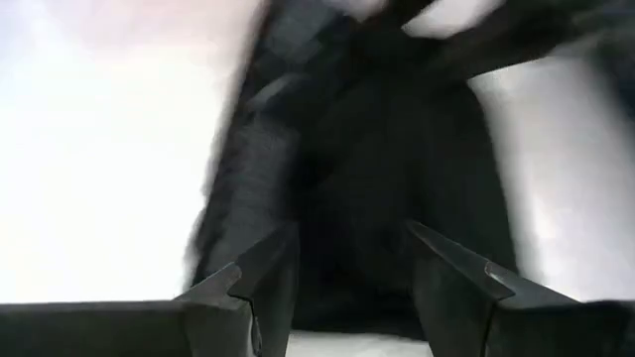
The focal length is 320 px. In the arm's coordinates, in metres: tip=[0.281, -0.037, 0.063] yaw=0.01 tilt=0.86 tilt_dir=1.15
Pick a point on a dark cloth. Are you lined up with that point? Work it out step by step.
Dark cloth: at (397, 149)
Spot straight below the gripper: (283, 265)
Offset right in the picture ~ 0.074 m
Offset up in the picture ~ 0.080 m
Picture right, in the arm's axes = (cos(yaw), sin(yaw)) = (cos(0.01), sin(0.01)) = (1.000, 0.010)
Picture up, in the arm's axes = (-sin(yaw), cos(yaw)) = (-0.010, 1.000)
Move = offset right * picture right + offset up * picture up = 0.074 * (1.000, 0.010) + 0.080 * (-0.010, 1.000) = (0.073, 0.081) m
Target = tip + move = (0.281, -0.037) + (0.073, 0.081) = (0.354, 0.044) m
Distance to move = sqrt(0.073**2 + 0.081**2) = 0.109 m
Lined up (within 0.02 m)? 0.109 >= 0.02, so no
